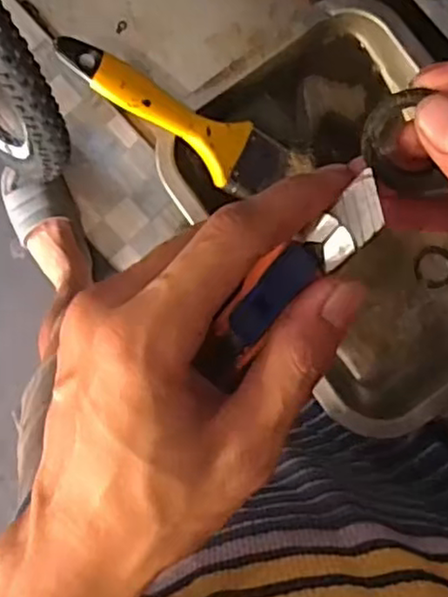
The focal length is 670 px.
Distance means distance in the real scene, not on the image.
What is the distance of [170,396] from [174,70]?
318 mm

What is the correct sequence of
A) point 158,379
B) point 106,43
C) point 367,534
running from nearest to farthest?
point 158,379 → point 367,534 → point 106,43

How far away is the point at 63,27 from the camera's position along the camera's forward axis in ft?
1.485

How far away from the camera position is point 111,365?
21.0 centimetres

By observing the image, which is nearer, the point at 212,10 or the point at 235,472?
the point at 235,472

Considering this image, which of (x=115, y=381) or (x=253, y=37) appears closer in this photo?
(x=115, y=381)

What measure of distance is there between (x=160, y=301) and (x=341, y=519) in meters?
0.180

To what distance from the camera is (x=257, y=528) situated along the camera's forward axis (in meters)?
0.337

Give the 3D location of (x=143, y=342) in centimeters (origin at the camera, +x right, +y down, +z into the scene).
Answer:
(-2.4, 1.3, 20.7)

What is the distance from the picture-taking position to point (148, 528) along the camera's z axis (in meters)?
0.221

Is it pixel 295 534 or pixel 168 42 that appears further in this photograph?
pixel 168 42

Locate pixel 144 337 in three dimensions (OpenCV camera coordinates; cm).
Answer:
(-2.4, 1.1, 20.7)

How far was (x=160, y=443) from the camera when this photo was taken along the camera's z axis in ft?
0.695

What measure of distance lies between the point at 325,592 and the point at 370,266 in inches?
9.34

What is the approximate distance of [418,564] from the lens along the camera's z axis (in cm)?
30.0

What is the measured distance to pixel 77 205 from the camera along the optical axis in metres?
1.353

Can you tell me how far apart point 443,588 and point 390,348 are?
0.676ft

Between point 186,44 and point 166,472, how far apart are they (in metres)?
0.340

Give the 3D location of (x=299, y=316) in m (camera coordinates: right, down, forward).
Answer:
(0.025, 0.006, 0.222)

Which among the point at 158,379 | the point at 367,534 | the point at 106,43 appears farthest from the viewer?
the point at 106,43

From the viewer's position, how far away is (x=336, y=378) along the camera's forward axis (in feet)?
1.528

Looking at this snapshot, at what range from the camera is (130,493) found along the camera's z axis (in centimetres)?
21.6

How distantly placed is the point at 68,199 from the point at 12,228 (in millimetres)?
124
